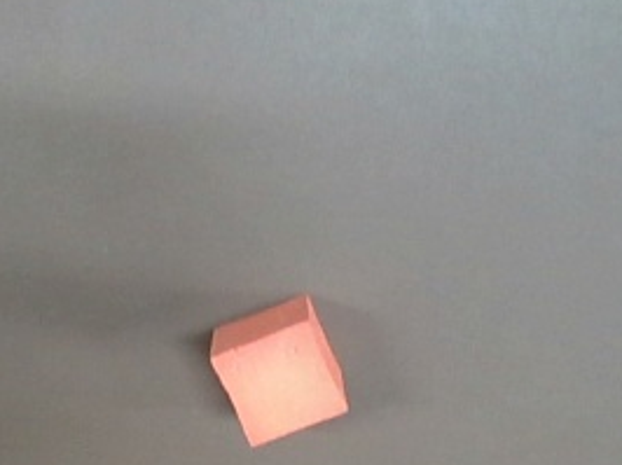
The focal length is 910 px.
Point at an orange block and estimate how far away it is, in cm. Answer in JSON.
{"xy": [281, 368], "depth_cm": 51.4}
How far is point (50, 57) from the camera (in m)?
0.53
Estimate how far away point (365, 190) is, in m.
0.55
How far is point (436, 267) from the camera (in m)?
0.56
